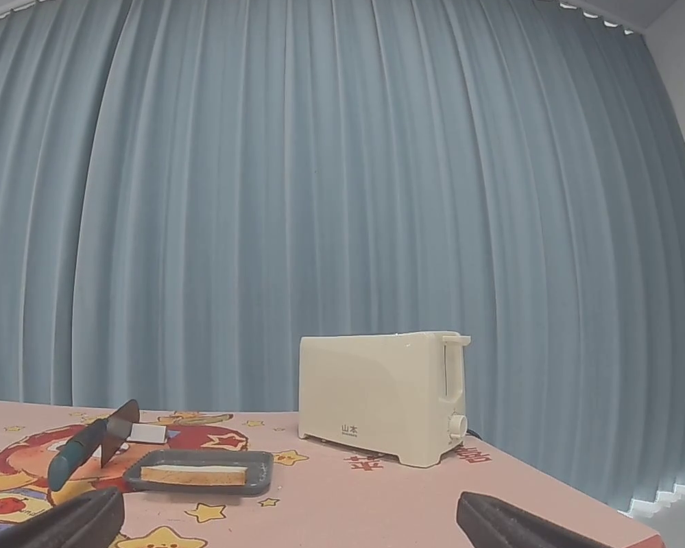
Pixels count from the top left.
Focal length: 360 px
<question>Give the pixel coordinates of the knife. If something is missing from the image, reply "n/a".</question>
<answer>(80, 446)</answer>
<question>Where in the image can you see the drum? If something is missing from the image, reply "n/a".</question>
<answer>n/a</answer>
<question>Figure out the depth difference between the cream toaster at (383, 398) and the closer pixel (390, 541)
Give it in m. Roughly is fine. If something is missing from the image, reply "n/a".</question>
<answer>0.2 meters</answer>
<question>Pixel (563, 53) is less than 1 meter from camera, true? Return a boolean.</question>
<answer>false</answer>
